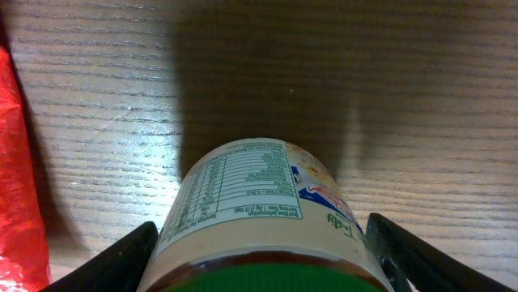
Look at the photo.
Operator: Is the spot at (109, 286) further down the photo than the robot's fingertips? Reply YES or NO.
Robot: YES
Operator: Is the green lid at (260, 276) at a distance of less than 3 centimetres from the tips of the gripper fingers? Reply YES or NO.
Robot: NO
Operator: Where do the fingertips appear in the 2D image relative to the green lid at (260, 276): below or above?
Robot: above
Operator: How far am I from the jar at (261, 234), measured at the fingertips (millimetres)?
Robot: 38 millimetres
